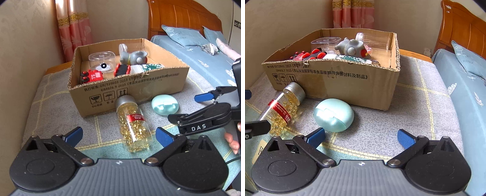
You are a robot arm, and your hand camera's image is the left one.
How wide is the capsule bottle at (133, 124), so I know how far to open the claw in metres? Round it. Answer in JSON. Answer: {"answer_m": 0.04}
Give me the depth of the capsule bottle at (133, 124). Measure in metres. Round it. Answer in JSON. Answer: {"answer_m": 0.16}
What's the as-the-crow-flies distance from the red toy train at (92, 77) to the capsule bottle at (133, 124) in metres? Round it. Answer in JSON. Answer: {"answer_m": 0.14}
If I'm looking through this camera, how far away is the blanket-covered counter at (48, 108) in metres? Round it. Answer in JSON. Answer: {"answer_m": 0.24}
